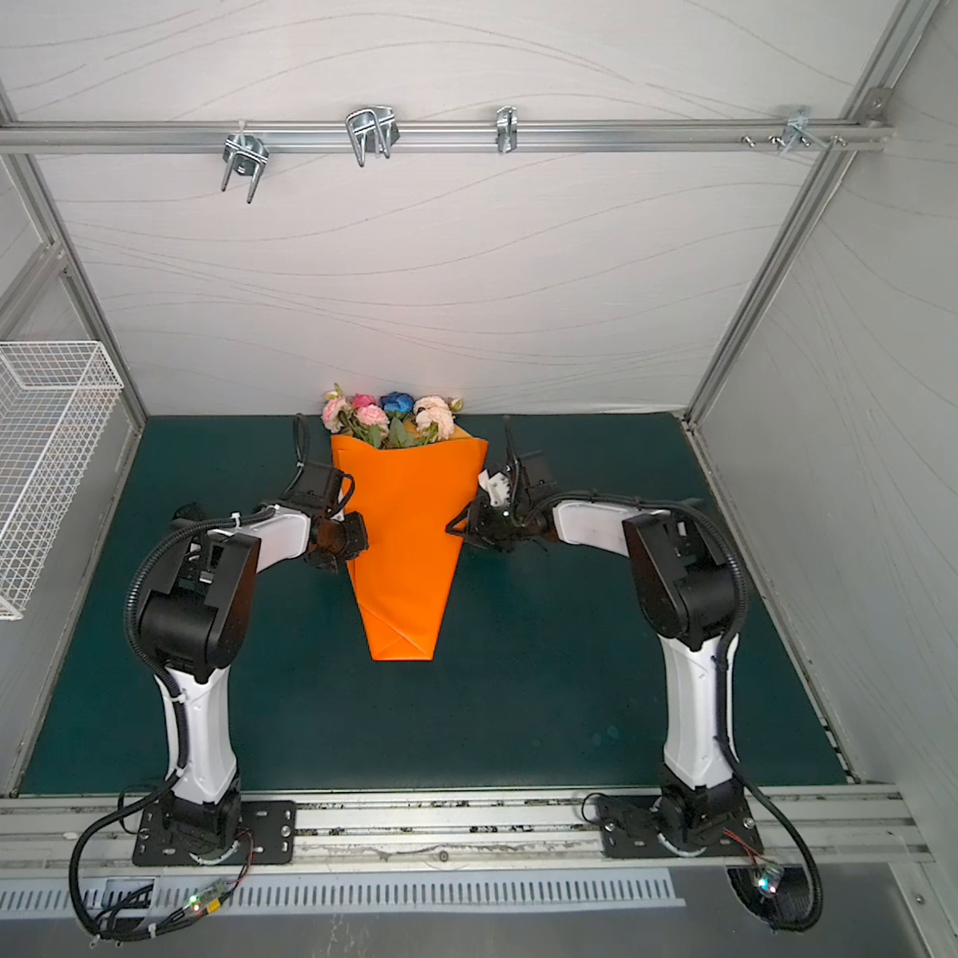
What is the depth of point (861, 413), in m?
0.839
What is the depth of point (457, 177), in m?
0.891
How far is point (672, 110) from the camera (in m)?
0.825
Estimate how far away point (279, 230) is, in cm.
93.6
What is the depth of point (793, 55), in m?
0.783
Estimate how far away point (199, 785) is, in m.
0.624
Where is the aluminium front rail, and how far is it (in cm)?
(1, 833), 76.3 cm
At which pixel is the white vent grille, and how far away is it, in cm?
(205, 897), 69.4 cm
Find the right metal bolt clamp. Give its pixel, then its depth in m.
(796, 128), 0.784 m
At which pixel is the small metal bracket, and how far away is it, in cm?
(506, 132), 80.4 cm
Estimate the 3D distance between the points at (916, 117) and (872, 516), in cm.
52.4
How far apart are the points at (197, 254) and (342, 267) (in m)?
0.243
